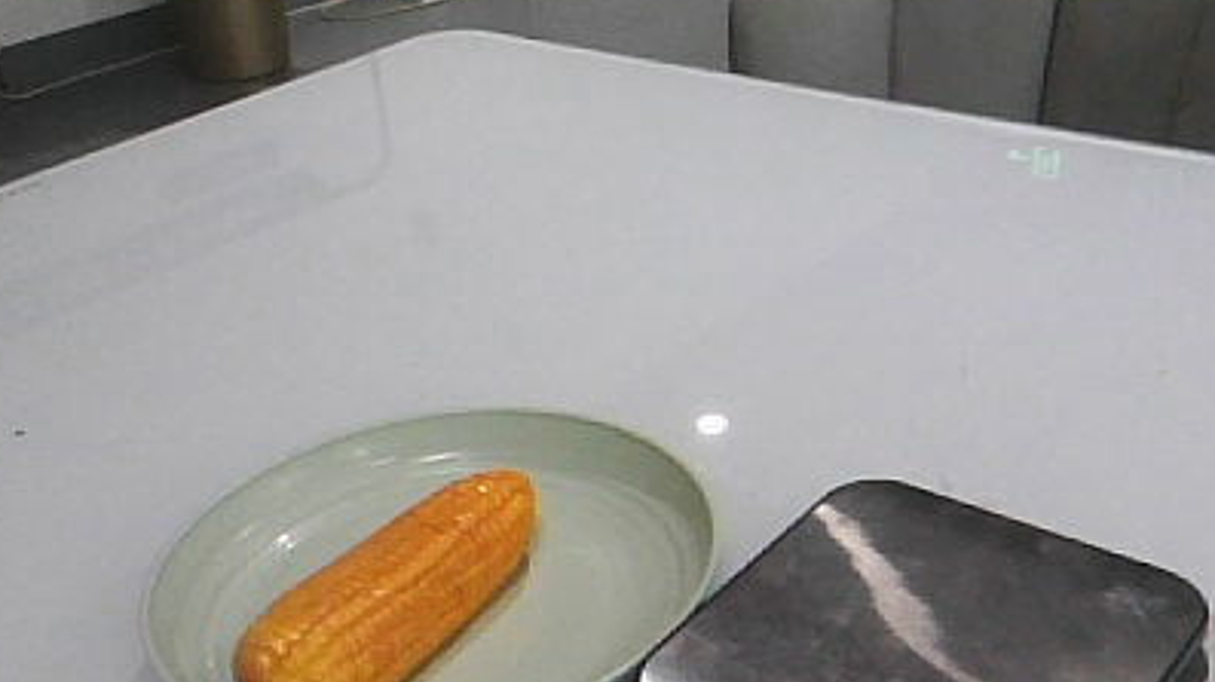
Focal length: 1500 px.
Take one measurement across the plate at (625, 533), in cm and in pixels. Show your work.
Actual size ≈ 19.3 cm
Opposite edges: (149, 646), (713, 533)
Apparent size = sqrt((713 - 149)^2 + (646 - 533)^2) = 575 px
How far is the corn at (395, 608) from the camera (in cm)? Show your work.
Actual size ≈ 4.4 cm
Opposite edges: (344, 554), (436, 652)
Apparent size = sqrt((436 - 344)^2 + (652 - 554)^2) = 134 px
Distance from the camera = focal length * actual size / apparent size = 1500 * 4.4 / 134 = 49.3 cm
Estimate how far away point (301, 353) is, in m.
0.731
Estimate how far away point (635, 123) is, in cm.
99.5
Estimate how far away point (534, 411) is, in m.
0.613
